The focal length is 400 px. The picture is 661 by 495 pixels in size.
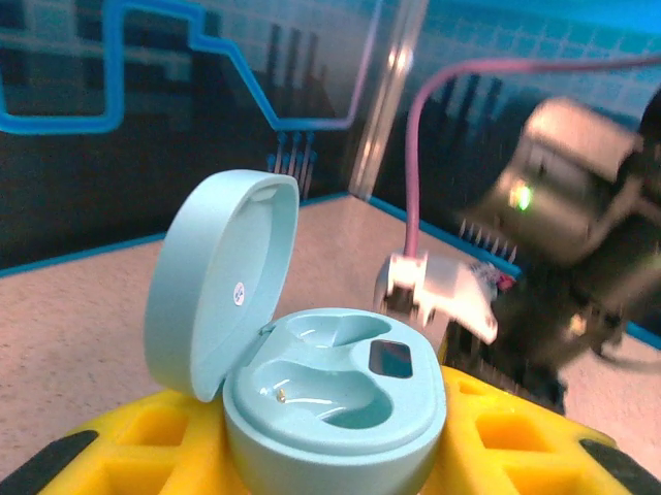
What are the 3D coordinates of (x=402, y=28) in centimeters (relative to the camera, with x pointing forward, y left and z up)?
(78.1, -14.1, 42.8)

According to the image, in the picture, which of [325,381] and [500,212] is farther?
[500,212]

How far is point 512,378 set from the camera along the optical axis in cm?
22.7

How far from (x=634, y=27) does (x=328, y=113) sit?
49.2 centimetres

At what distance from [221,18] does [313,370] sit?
56.8 cm

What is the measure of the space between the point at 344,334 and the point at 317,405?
0.02 meters

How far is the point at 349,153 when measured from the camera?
87.8 cm

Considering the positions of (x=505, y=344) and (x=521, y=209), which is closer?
(x=521, y=209)

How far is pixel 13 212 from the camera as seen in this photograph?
1.441ft

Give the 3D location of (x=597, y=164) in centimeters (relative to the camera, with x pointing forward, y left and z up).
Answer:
(17.6, -11.8, 3.7)

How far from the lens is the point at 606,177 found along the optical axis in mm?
179

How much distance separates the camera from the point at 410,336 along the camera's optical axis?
0.09 metres

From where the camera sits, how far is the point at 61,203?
1.552 feet

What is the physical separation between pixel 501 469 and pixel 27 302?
1.564 ft

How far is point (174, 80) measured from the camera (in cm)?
51.0

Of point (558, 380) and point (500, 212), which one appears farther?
point (558, 380)

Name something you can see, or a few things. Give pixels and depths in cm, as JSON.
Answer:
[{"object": "pale teal charging case", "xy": [336, 396], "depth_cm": 7.2}]

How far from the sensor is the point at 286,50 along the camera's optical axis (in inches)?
24.57
